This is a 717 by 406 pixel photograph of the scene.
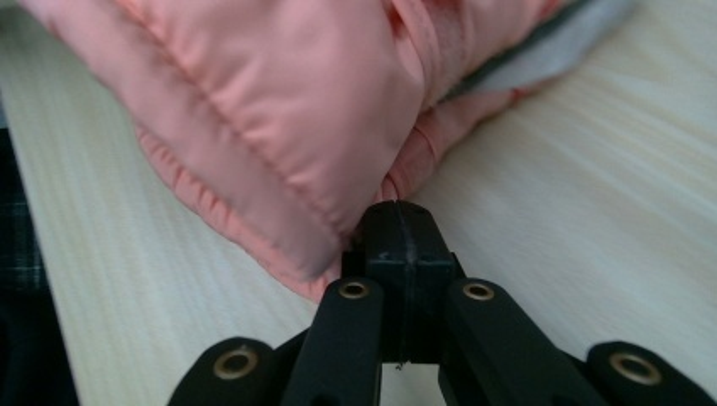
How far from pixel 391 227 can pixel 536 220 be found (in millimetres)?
66

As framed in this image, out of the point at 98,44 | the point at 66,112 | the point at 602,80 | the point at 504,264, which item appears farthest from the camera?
the point at 66,112

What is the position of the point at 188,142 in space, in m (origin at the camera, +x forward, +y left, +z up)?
(0.071, 0.033, 0.012)

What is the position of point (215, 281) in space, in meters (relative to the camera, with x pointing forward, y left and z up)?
(0.138, 0.054, -0.030)

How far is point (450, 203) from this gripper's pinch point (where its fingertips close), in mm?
33

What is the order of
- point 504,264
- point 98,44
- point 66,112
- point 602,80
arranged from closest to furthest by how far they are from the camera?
point 98,44, point 504,264, point 602,80, point 66,112

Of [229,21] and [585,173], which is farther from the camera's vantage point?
[585,173]

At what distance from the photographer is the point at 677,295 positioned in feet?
0.35

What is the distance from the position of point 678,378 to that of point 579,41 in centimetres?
14.4

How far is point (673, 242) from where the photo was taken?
0.11 m

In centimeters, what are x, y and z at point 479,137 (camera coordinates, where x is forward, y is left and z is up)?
(14.3, -4.7, 2.5)

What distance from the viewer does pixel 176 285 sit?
141 mm

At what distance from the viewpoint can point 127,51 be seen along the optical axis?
66 millimetres

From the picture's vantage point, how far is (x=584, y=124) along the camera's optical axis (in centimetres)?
13.6

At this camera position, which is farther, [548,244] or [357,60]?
[548,244]

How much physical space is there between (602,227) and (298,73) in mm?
109

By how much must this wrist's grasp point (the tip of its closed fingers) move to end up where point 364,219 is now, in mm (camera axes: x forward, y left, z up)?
(-21, 7, 3)

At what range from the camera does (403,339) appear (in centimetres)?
7.6

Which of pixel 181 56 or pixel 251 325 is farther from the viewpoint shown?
pixel 251 325

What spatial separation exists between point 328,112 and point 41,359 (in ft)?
0.84

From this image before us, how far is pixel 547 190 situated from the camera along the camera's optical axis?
0.13 meters

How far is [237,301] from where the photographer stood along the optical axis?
13.3cm

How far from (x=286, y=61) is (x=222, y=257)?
0.310ft

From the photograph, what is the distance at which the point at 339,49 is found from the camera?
7.2 cm

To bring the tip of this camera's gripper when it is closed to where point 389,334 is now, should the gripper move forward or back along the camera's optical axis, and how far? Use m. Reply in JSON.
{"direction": "back", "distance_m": 0.037}

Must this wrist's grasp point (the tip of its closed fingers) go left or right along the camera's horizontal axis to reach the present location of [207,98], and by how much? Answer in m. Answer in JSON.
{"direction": "left", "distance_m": 0.038}
